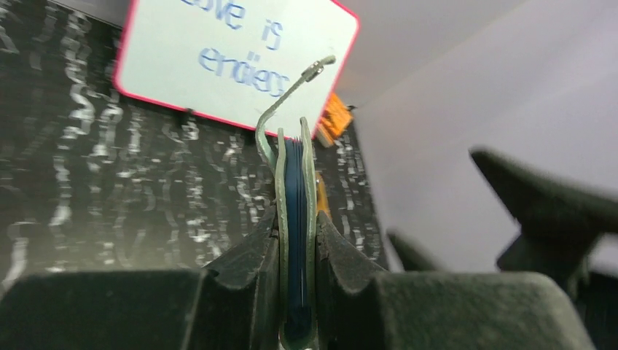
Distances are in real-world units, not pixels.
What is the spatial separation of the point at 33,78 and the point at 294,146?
50.7 cm

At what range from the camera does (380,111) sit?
97.5 cm

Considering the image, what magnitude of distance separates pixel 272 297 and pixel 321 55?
2.146 feet

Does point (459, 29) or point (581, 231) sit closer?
point (581, 231)

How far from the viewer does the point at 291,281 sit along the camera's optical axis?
10.8 cm

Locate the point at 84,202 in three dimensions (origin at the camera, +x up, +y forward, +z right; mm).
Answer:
(-34, 430, -302)

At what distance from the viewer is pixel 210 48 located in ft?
1.778

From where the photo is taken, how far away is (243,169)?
639 millimetres

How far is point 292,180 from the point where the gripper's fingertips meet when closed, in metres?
0.033

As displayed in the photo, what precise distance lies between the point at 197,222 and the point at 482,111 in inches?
27.19

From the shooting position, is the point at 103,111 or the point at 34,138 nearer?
the point at 34,138

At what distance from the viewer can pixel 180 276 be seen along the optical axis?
0.033 meters

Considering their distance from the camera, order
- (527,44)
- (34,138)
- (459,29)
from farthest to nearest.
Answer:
(459,29)
(527,44)
(34,138)

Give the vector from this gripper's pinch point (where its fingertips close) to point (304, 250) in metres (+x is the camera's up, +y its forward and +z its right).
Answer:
(-0.008, -0.038, 0.003)

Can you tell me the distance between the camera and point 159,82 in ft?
1.718

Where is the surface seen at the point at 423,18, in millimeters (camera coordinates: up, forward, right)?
(368, 722, 277)

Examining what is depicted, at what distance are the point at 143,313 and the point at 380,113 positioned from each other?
1001 mm

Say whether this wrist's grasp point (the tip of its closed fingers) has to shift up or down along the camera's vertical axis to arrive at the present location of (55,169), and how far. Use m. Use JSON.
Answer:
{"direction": "up", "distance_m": 0.029}

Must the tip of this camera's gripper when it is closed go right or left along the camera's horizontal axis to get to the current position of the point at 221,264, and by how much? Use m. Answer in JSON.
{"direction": "left", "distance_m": 0.019}

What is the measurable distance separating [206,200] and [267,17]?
346 mm

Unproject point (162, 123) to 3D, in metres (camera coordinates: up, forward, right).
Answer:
(0.096, 0.555, -0.250)

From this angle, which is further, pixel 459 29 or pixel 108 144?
pixel 459 29

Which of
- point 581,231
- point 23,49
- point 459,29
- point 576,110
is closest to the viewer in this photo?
point 581,231

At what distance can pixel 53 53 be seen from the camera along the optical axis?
47.6 cm

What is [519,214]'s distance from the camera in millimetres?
220

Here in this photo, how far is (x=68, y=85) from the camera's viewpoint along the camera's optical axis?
0.473m

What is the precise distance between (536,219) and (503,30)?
726 millimetres
